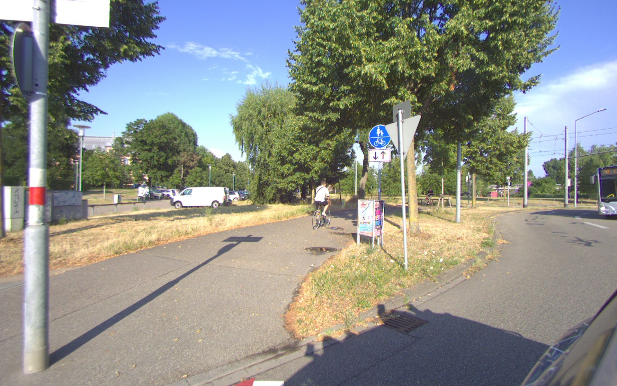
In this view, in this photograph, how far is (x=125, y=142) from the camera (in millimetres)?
68483

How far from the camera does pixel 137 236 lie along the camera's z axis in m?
8.40

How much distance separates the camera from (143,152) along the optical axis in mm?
66460

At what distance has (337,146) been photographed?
21626 millimetres

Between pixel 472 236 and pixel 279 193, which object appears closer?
pixel 472 236

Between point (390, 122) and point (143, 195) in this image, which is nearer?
point (390, 122)

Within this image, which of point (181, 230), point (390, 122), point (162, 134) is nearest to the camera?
point (390, 122)

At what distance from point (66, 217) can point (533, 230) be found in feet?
58.9

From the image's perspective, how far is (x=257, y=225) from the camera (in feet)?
40.9

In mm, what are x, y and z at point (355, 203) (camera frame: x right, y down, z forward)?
(4831, 1260, 30311)

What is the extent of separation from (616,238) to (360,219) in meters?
8.73

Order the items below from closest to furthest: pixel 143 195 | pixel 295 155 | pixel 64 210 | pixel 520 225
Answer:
pixel 64 210 < pixel 520 225 < pixel 295 155 < pixel 143 195

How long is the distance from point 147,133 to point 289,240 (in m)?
73.9

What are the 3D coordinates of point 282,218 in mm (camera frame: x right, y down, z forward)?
(-1006, 1322, 15024)

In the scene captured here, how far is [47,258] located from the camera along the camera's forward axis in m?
6.39

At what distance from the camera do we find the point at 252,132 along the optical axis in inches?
1037

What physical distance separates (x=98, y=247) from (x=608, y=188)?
25.6 metres

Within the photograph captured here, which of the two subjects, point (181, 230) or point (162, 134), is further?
point (162, 134)

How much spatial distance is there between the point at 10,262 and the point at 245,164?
2164 cm

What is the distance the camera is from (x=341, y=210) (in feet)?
68.7

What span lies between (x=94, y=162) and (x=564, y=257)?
40.7m

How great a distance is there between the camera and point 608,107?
33.4 meters

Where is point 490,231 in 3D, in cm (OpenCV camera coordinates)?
(648, 139, 1109)
